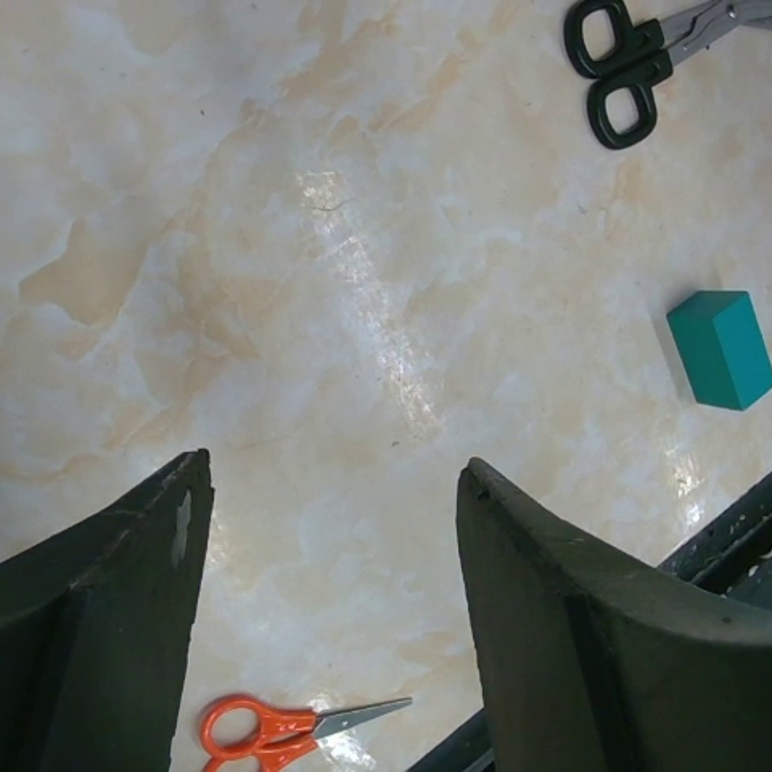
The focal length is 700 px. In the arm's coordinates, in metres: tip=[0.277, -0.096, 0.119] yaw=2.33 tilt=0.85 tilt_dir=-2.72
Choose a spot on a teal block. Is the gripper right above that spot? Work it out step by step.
Teal block: at (721, 346)
Spot straight below the gripper: (223, 416)
Gap right in the picture ~ 0.218 m
Gap up in the picture ~ 0.025 m
Picture right, in the arm's axes = (cos(yaw), sin(yaw)) = (cos(2.33), sin(2.33)) = (-0.688, 0.725)
Picture up, in the arm's axes = (-sin(yaw), cos(yaw)) = (-0.725, -0.688)
Move = gap right * picture right + gap up * picture up = 0.218 * (-0.688, 0.725) + 0.025 * (-0.725, -0.688) = (-0.168, 0.141) m
Target = tip + move = (0.277, -0.096) + (-0.168, 0.141) = (0.109, 0.045) m
Length of the move = sqrt((-0.168)**2 + 0.141**2) = 0.219 m
Lined up (within 0.02 m)? 0.219 >= 0.02, so no
